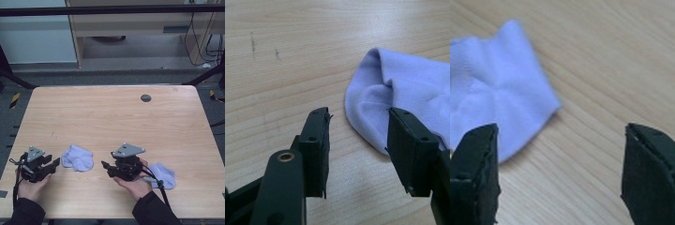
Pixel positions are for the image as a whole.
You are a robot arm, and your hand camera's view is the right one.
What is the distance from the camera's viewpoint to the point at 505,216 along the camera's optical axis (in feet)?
0.577

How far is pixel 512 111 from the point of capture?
211mm

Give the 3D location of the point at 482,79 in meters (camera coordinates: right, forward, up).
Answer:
(-0.055, 0.222, 0.022)

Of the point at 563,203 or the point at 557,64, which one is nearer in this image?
the point at 563,203

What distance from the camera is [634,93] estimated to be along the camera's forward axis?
0.779 feet

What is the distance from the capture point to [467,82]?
223 mm

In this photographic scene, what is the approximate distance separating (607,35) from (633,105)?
79 millimetres

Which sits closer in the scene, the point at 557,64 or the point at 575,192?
the point at 575,192

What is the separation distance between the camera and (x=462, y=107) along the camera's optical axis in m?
0.216

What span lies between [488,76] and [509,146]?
0.182ft

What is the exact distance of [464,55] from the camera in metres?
0.226

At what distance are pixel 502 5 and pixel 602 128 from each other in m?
0.170

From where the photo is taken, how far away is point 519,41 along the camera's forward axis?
0.778 ft

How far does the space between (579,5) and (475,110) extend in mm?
156

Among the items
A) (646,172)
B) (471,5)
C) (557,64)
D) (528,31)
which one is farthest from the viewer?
(471,5)

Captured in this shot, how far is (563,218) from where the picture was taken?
0.576 feet

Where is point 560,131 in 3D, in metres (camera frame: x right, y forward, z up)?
(-0.002, 0.215, -0.012)

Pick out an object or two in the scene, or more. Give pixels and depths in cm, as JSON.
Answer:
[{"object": "sock", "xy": [488, 96], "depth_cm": 21.7}]
